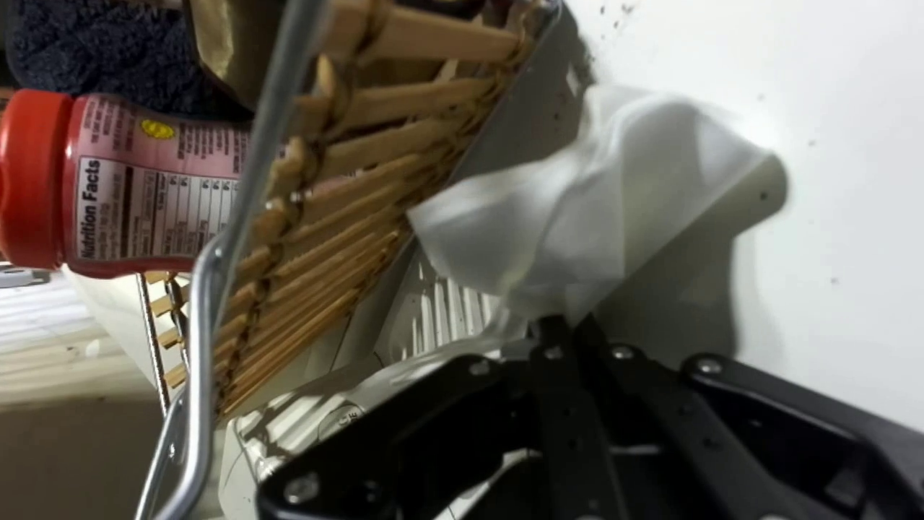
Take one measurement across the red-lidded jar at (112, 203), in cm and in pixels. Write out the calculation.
Physical size ~ 6.5 cm
Opposite edges: (101, 278), (128, 102)
Apparent size = sqrt((128 - 101)**2 + (278 - 102)**2) = 178 px
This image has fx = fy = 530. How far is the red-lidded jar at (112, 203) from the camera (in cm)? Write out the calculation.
Distance = focal length * physical size / apparent size = 530 * 6.5 / 178 = 19.4 cm
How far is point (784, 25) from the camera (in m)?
0.12
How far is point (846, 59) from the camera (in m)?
0.11
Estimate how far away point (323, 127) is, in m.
0.10
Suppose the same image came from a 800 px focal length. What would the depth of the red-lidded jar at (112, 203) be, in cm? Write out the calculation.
Distance = focal length * physical size / apparent size = 800 * 6.5 / 178 = 29.2 cm
